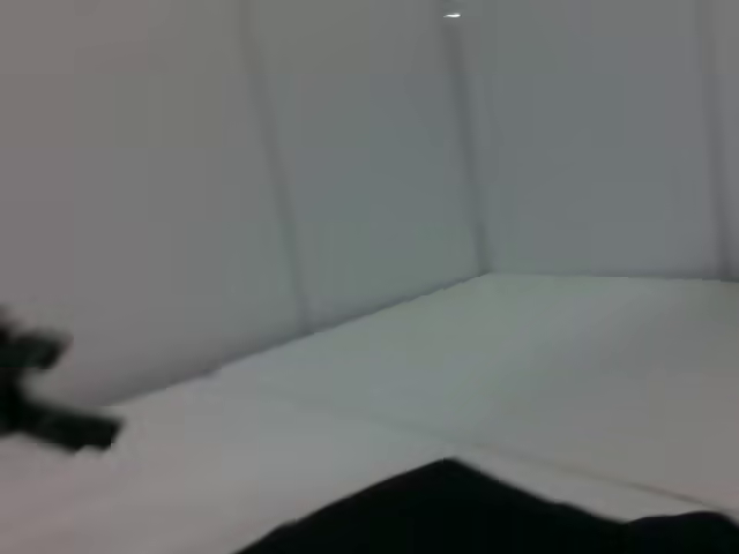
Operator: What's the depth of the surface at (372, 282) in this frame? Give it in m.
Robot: It's 1.121 m away.
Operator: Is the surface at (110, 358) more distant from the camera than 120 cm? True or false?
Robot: false
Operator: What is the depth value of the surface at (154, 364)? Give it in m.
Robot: Somewhere near 0.893 m.
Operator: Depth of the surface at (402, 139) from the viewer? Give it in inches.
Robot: Around 45.4 in.
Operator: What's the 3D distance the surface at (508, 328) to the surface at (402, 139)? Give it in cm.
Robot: 40.3 cm or so.
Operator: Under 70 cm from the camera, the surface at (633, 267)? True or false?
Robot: false
